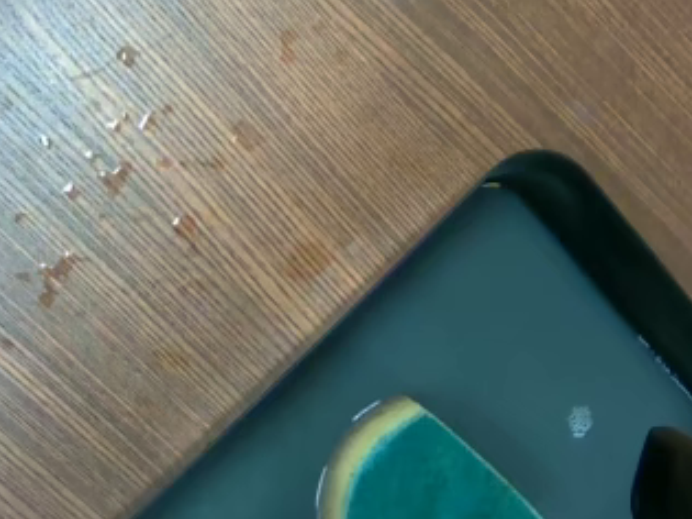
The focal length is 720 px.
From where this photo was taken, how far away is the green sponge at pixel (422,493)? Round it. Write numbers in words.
Twenty-six centimetres.

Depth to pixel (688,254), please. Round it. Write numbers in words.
Thirty-two centimetres.

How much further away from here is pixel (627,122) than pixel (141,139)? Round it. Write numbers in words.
Five centimetres.

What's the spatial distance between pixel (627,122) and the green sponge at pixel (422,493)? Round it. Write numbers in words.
Eighteen centimetres.

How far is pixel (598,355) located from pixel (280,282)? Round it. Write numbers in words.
Fourteen centimetres.

